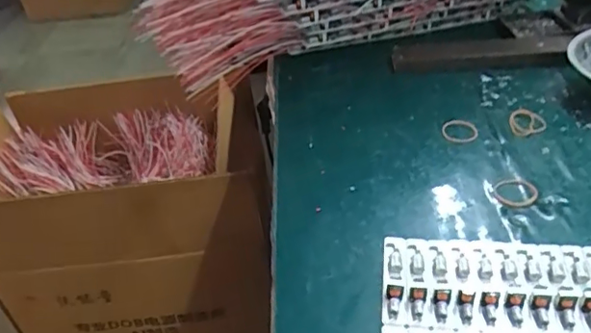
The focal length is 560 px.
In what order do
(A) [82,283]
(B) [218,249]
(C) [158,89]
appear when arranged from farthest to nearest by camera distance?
(C) [158,89] → (A) [82,283] → (B) [218,249]

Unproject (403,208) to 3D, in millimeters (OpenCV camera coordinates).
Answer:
(84, 32, 430)

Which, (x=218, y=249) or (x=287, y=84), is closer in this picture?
(x=287, y=84)

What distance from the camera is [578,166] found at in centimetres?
44.2

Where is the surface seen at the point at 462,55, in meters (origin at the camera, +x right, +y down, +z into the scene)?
(0.174, -0.116, 0.577)

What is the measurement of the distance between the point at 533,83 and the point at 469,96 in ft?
0.221

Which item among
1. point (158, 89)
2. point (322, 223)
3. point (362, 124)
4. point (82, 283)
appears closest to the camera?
point (322, 223)

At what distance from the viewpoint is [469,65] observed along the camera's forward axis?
0.567 metres

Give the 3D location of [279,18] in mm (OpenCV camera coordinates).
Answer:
(-17, -157, 591)

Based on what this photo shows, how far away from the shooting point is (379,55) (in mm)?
629

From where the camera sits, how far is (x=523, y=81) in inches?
21.43

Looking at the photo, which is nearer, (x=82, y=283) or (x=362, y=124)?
(x=362, y=124)

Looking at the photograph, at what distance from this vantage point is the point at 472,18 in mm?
645

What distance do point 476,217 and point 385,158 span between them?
97 mm

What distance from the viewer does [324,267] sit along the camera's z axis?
1.271 ft

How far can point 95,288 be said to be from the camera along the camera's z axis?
0.968 metres

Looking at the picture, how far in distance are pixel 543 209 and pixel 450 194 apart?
6.7 centimetres

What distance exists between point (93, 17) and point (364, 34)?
72.85 inches

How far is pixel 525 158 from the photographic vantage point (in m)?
0.459

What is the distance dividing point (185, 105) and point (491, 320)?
0.862 metres

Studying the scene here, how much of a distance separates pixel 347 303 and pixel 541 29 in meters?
0.409

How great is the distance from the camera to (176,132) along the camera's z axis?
1.052 m
